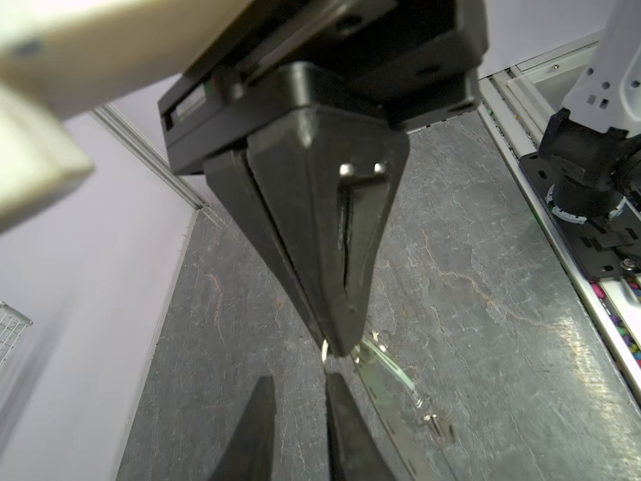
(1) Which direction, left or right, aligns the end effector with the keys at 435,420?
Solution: Right.
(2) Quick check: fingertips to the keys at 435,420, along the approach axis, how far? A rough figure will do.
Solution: The keys at 435,420: 12 cm.
